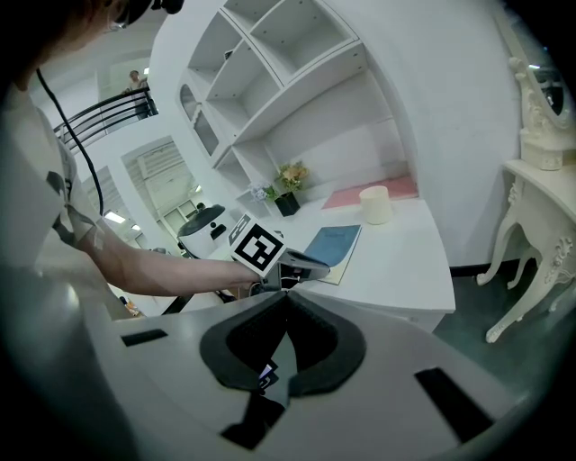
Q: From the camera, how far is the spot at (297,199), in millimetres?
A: 904 mm.
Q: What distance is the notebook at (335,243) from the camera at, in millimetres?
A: 381 mm.
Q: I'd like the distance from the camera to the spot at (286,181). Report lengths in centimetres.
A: 76.1 cm.
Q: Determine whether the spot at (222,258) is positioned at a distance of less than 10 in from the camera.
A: No.
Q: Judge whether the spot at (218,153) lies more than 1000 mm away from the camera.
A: No.
